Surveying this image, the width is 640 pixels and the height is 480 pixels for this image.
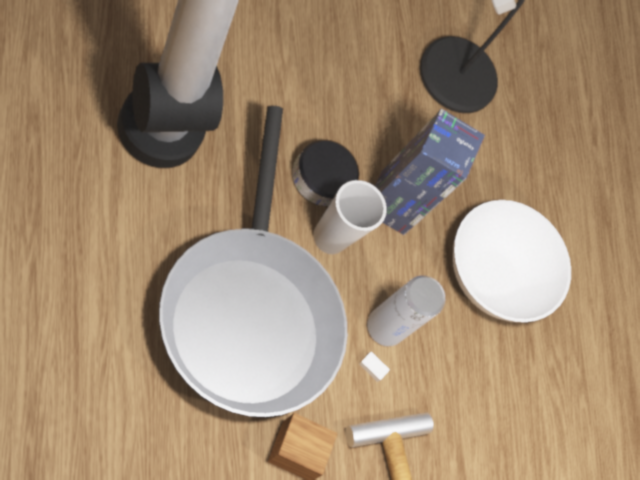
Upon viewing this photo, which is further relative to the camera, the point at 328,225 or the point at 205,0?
the point at 328,225

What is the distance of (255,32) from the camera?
1884mm

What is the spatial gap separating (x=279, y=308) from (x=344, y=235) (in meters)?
0.125

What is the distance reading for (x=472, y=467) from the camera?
176.0 centimetres

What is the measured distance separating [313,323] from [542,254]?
1.143 ft

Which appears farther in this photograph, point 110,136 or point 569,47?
point 569,47

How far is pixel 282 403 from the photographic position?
167.6 centimetres

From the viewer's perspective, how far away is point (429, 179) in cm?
171.3

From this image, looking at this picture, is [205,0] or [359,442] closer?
[205,0]

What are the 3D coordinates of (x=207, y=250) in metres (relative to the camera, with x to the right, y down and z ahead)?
(-0.140, 0.013, 1.709)

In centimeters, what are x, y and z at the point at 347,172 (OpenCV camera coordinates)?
(3.6, -8.9, 181.3)

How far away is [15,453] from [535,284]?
2.408ft

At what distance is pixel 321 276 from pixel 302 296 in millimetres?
41

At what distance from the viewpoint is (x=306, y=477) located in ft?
5.471

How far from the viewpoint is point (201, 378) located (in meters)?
1.673

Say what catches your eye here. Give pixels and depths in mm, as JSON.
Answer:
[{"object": "box", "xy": [427, 170], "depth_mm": 1698}]

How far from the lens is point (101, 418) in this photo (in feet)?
5.306

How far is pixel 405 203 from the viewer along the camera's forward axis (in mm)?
1781
